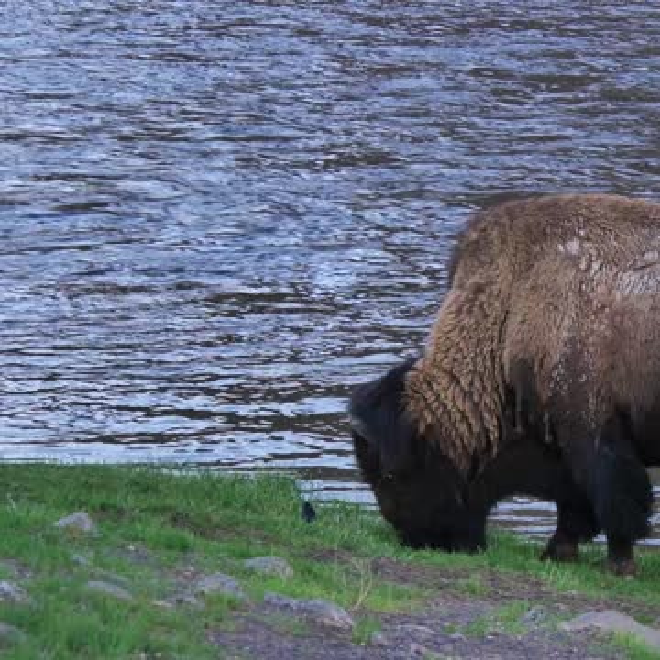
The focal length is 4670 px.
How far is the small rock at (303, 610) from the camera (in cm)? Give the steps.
Endpoints: (264, 594), (354, 623)
True size ≈ 33.5 cm
Apparent size = sqrt((354 - 264)^2 + (623 - 594)^2) = 95 px
Depth = focal length * true size / apparent size = 4670 * 33.5 / 95 = 1646.8 cm
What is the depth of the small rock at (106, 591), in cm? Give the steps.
Endpoints: (86, 583), (132, 597)
True size ≈ 16.7 cm
Apparent size = sqrt((132 - 86)^2 + (597 - 583)^2) = 48 px
Depth = focal length * true size / apparent size = 4670 * 16.7 / 48 = 1624.8 cm
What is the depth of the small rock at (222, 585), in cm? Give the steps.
Endpoints: (194, 584), (244, 591)
True size ≈ 18.2 cm
Apparent size = sqrt((244 - 194)^2 + (591 - 584)^2) = 50 px
Depth = focal length * true size / apparent size = 4670 * 18.2 / 50 = 1699.9 cm
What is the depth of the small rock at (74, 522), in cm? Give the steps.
Endpoints: (53, 522), (96, 530)
True size ≈ 17.4 cm
Apparent size = sqrt((96 - 53)^2 + (530 - 522)^2) = 44 px
Depth = focal length * true size / apparent size = 4670 * 17.4 / 44 = 1846.8 cm
